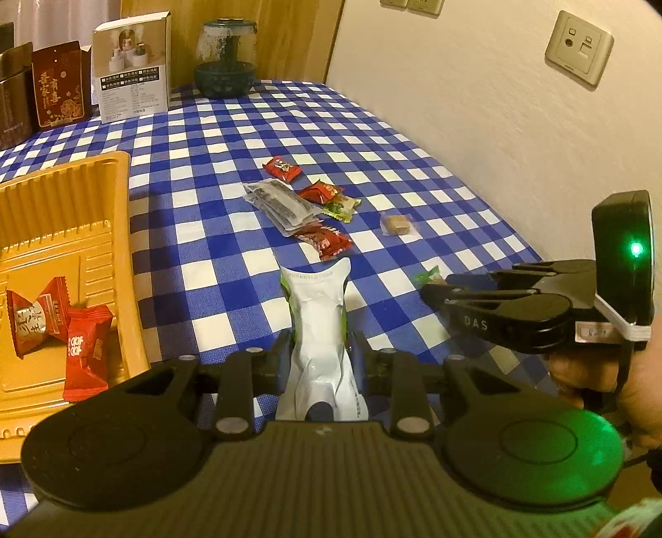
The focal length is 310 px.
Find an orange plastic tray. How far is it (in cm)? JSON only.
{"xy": [63, 217], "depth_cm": 23.3}
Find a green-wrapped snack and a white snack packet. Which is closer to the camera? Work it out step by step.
Green-wrapped snack: pixel (341, 206), depth ≈ 32.5 cm
White snack packet: pixel (320, 371), depth ≈ 13.7 cm
Comparison: 13.7 < 32.5
Answer: white snack packet
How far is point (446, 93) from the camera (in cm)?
43.4
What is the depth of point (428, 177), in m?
0.44
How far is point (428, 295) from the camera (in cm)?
25.5
